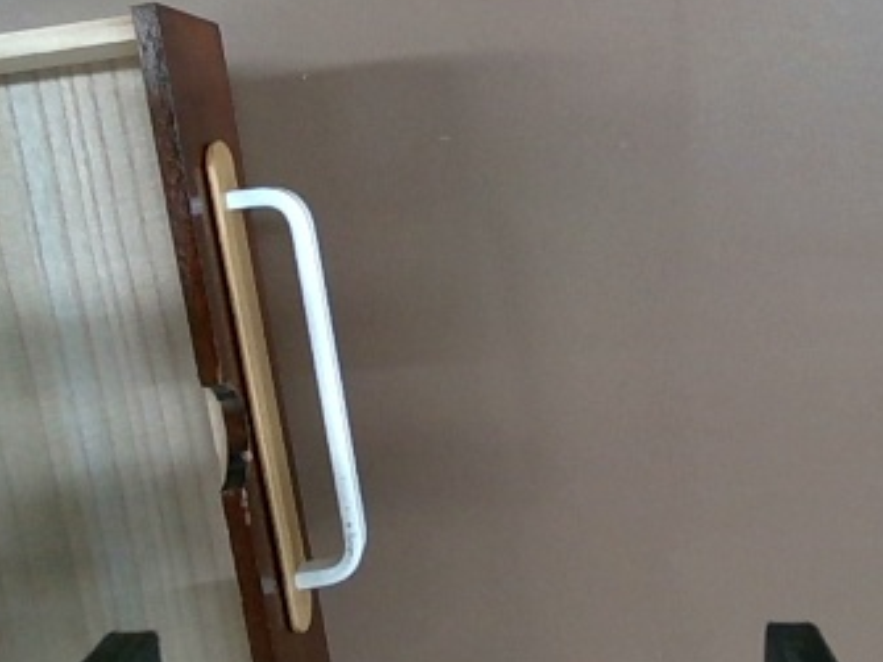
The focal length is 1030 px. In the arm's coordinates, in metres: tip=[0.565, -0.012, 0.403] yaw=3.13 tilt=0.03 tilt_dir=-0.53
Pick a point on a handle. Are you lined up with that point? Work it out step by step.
Handle: at (328, 386)
Spot straight below the gripper: (523, 252)
Offset right in the image ≈ -0.077 m
Offset up in the image ≈ -0.034 m
Image right, in the arm's axes = (cos(yaw), sin(yaw)) = (cos(3.13), sin(3.13)) = (-1.000, 0.012)
Image up, in the arm's axes = (-sin(yaw), cos(yaw)) = (-0.012, -1.000)
Move = offset right × image right + offset up × image up = -0.077 × (-1.000, 0.012) + (-0.034) × (-0.012, -1.000) = (0.077, 0.033) m
Target = tip + move = (0.565, -0.012) + (0.077, 0.033) = (0.642, 0.021) m
Length of the move = √(0.077² + 0.033²) = 0.084 m
Lined up (within 0.02 m)? 0.084 ≥ 0.02, so no
